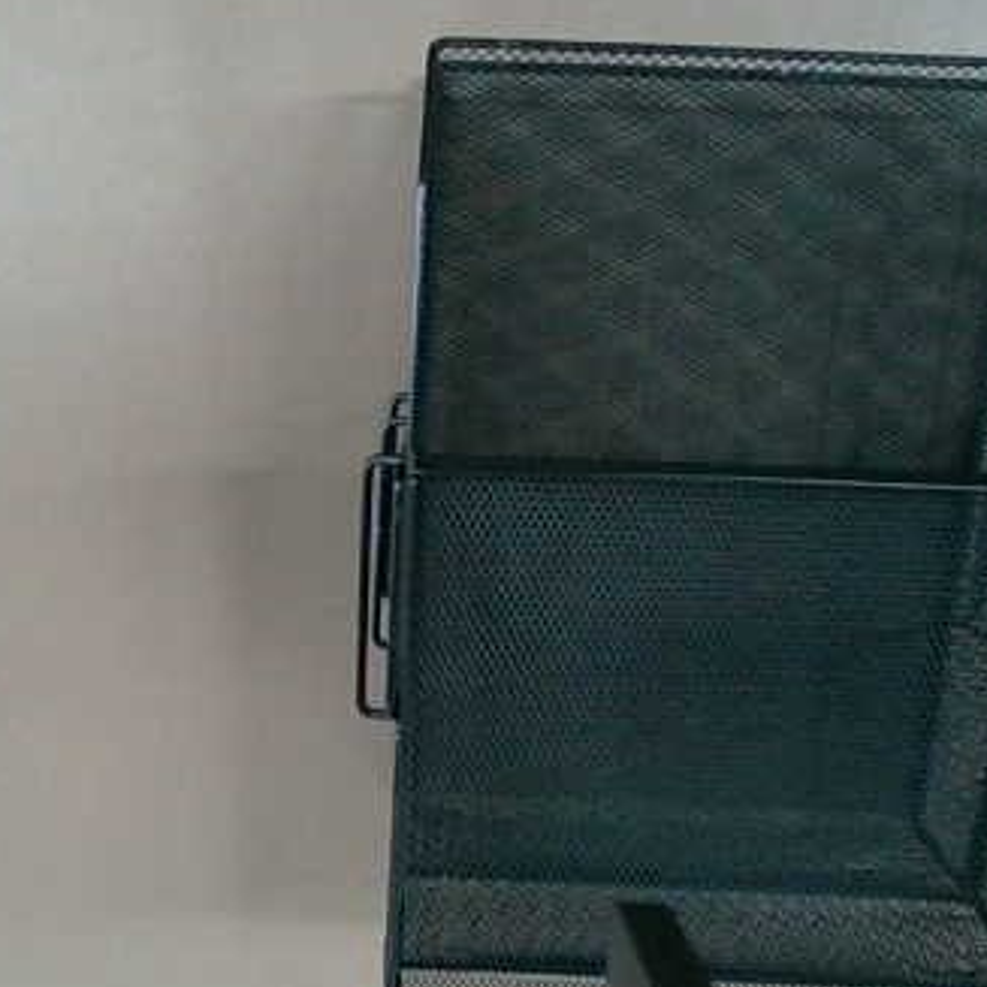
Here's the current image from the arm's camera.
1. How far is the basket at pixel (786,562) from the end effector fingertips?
39.7 cm
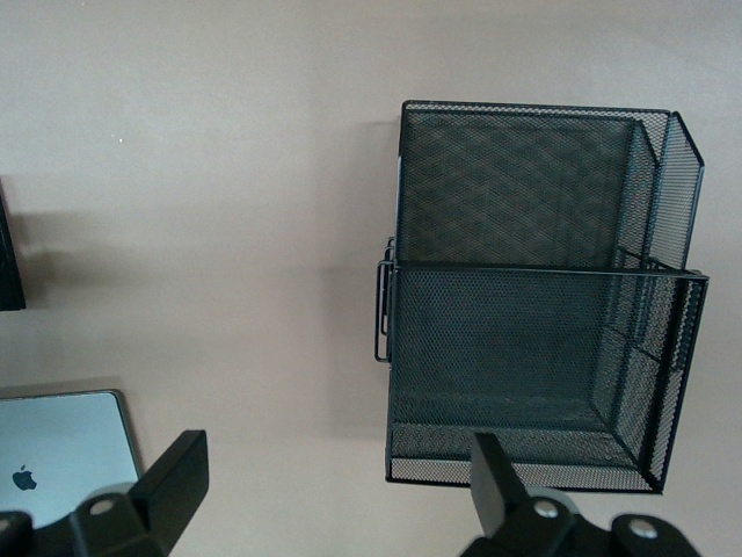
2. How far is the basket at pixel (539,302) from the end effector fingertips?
39.7 cm
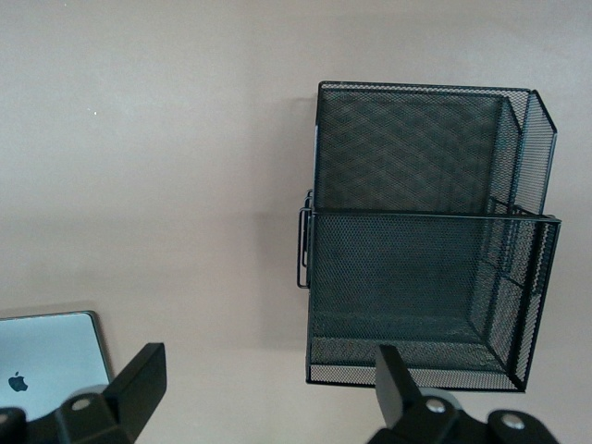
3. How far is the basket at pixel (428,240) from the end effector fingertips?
39.8 cm
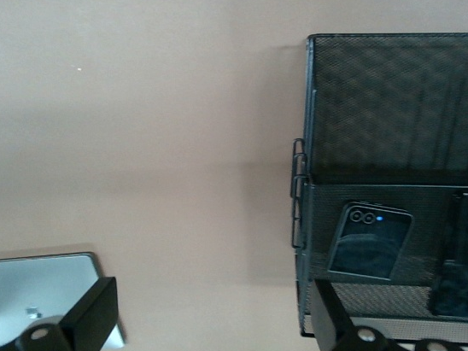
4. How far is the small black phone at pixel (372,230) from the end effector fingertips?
23.8 cm
